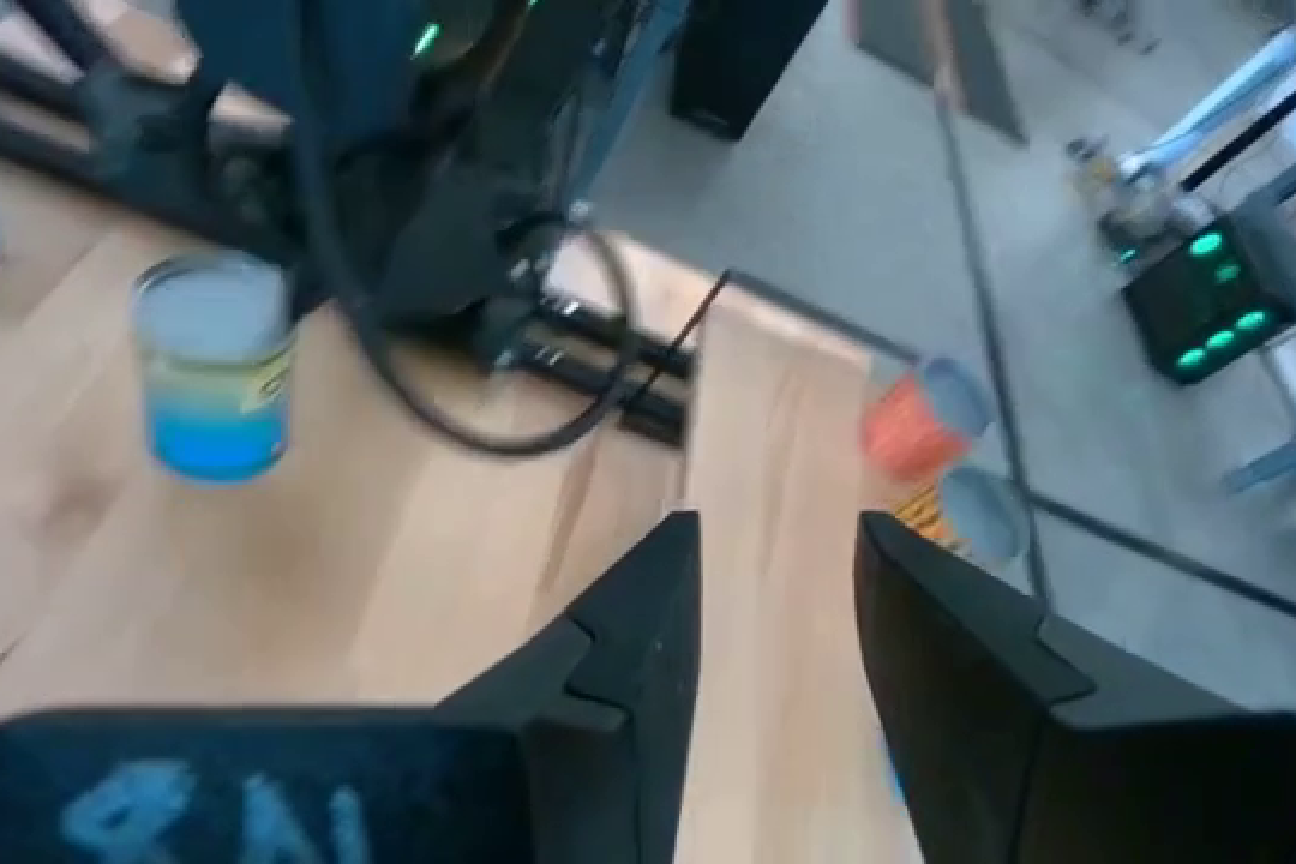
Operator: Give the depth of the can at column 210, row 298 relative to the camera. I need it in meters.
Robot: 0.345
